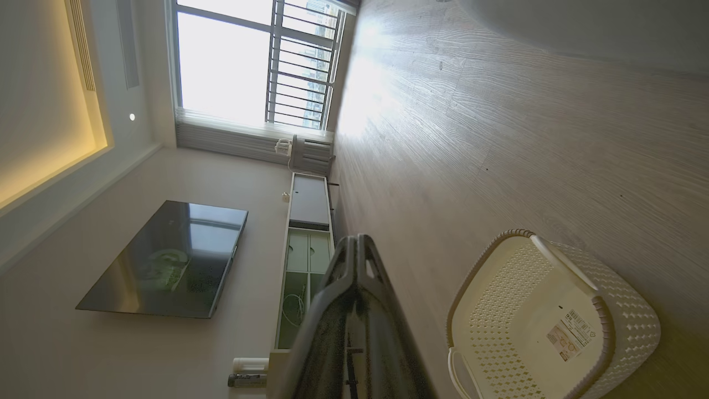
the spot at pixel [198, 101] depth: 386 cm.
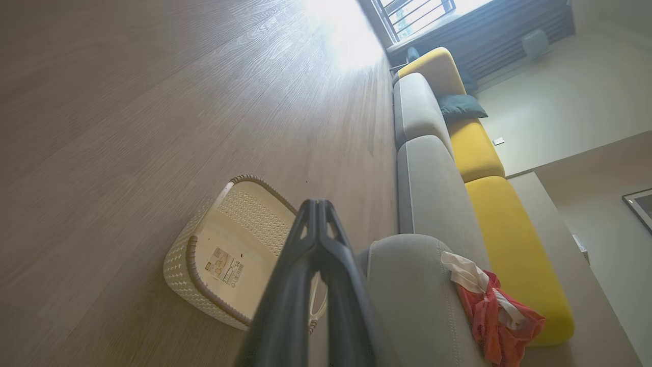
the spot at pixel [428, 65] depth: 269 cm.
